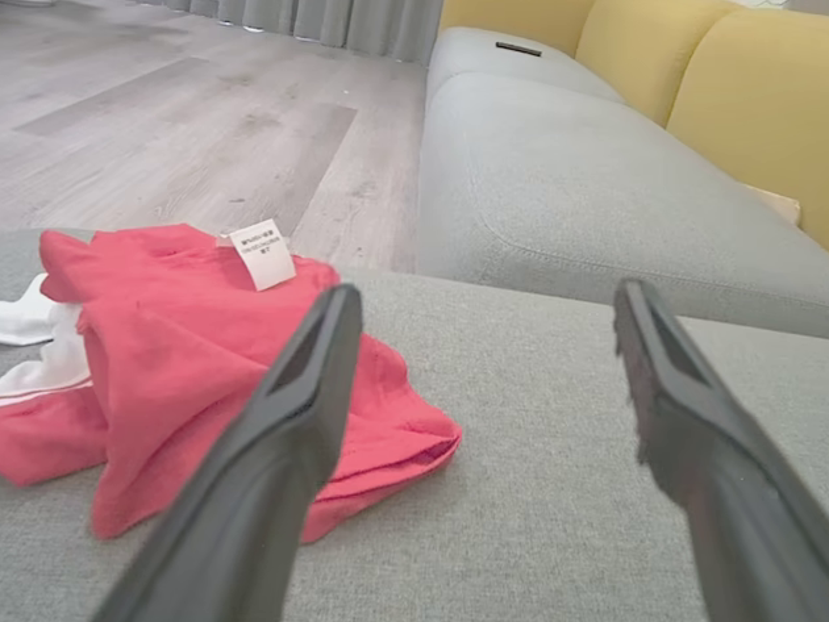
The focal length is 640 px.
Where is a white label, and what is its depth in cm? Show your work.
Location: (257, 242)
Edges: (250, 226), (278, 283)
Span in the image = √((278 − 250)² + (283 − 226)²) = 64 px
Physical span ≈ 3.3 cm
Depth = focal length × physical span ÷ span in the image = 640 × 3.3 ÷ 64 = 33.0 cm
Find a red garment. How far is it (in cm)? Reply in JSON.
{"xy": [187, 332], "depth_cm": 26.0}
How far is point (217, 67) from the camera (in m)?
2.533
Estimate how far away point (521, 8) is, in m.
2.838
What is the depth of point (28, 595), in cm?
21.0
